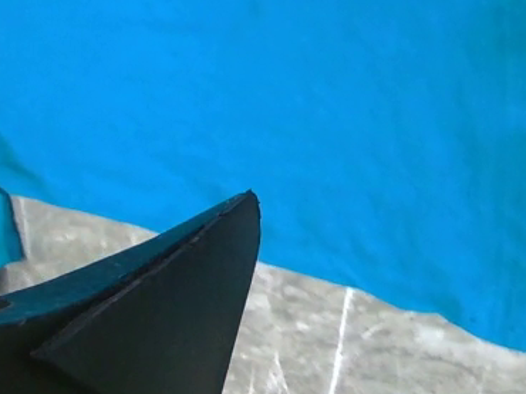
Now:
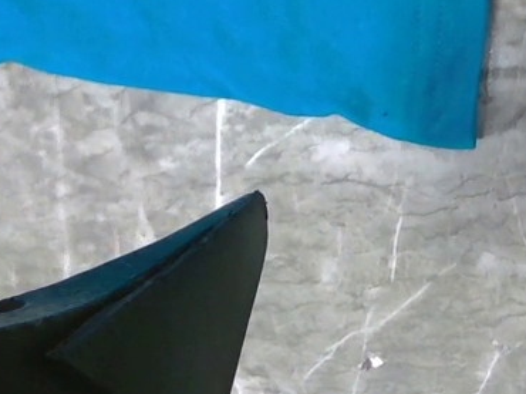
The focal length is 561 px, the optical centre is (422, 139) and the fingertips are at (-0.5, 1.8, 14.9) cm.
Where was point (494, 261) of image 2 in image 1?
out of view
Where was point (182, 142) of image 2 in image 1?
[316, 312]
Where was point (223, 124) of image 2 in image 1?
[349, 304]
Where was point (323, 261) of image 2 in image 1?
out of view
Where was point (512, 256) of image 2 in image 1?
out of view
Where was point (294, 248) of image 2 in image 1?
out of view
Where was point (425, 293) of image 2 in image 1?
out of view
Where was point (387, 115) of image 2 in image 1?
[474, 321]
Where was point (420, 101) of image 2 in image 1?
[500, 313]
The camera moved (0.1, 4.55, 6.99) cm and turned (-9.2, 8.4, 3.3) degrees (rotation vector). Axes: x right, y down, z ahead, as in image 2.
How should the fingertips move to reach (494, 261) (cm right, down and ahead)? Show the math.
In image 1: out of view, so can't triangulate
Depth by eye: about 20.2 cm
Right of the camera = (x - centre x) * depth / focal length = (494 - 422) * 20.2 / 561 = 2.6 cm
Down from the camera = (y - centre y) * depth / focal length = (261 - 139) * 20.2 / 561 = 4.4 cm
Offset = (right, down, depth) - fingertips = (2.6, 4.4, 20.2) - (-0.5, 1.8, 14.9) = (3.1, 2.6, 5.3) cm
Between the fingers? no
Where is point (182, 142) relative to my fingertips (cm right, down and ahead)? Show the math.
In image 1: (316, 312)
Lens distortion: small
With the camera's turn undone = (316, 312) rotated by (9.2, -8.4, -3.3) degrees = (241, 230)
Disparity in y = 230 - 142 = 88 px
Pixels from centre = 230 - 139 = 91 px
Depth = (focal length * move down - pixels from centre * move ahead) / disparity = (561 * 4.55 - 91 * 6.99) / 88 = (2552.55 - 636.09) / 88 = 1916.46 / 88 = 21.8 cm
Right of the camera = (x - centre x) * depth / focal length = (182 - 422) * 21.8 / 561 = -9.3 cm
Down from the camera = (y - centre y) * depth / focal length = (142 - 139) * 21.8 / 561 = 0.1 cm
Offset = (right, down, depth) - fingertips = (-9.3, 0.1, 21.8) - (-0.5, 1.8, 14.9) = (-8.8, -1.7, 6.9) cm
Between the fingers? no
